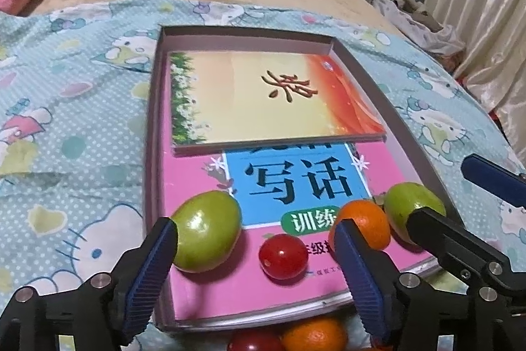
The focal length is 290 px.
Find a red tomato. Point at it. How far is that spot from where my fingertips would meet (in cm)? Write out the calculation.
Where the fingertips would meet: pixel (257, 223), depth ≈ 13.1 cm
Red tomato: pixel (282, 256), depth ≈ 15.4 cm
Forward = object depth - fingertip depth = 15.4 - 13.1 = 2.3 cm
Right of the fingertips ≈ 1.4 cm
Down from the fingertips ≈ 2.6 cm
Straight-line distance = √(forward² + right² + down²) = √(2.3² + 1.4² + 2.6²) = 3.7 cm
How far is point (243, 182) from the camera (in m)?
0.210
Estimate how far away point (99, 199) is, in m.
0.176
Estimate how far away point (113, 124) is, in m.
0.217
